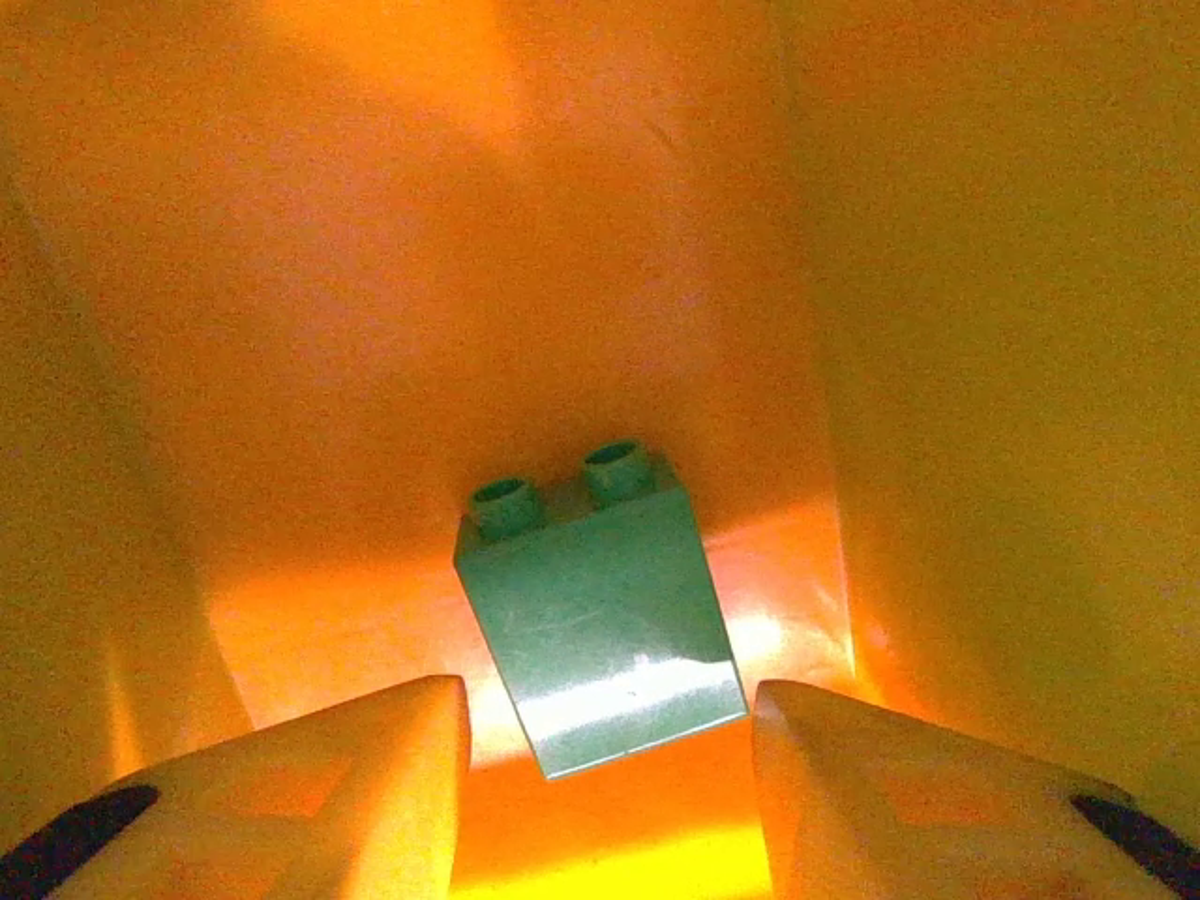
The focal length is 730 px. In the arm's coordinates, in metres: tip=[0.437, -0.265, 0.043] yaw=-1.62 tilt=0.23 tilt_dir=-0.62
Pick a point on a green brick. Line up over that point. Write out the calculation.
Green brick: at (600, 610)
Where the gripper would land: (605, 694)
Offset right in the image ≈ -0.001 m
Offset up in the image ≈ 0.012 m
Image right, in the arm's axes = (cos(yaw), sin(yaw)) = (cos(-1.62), sin(-1.62)) = (-0.049, -0.999)
Image up, in the arm's axes = (-sin(yaw), cos(yaw)) = (0.999, -0.049)
Move = offset right * image right + offset up * image up = -0.001 * (-0.049, -0.999) + 0.012 * (0.999, -0.049) = (0.012, 0.000) m
New position = tip + move = (0.437, -0.265) + (0.012, 0.000) = (0.449, -0.265) m
Distance to move = sqrt(0.012^2 + 0.000^2) = 0.012 m
Lined up before moving (within 0.02 m)? 0.012 < 0.02, so yes
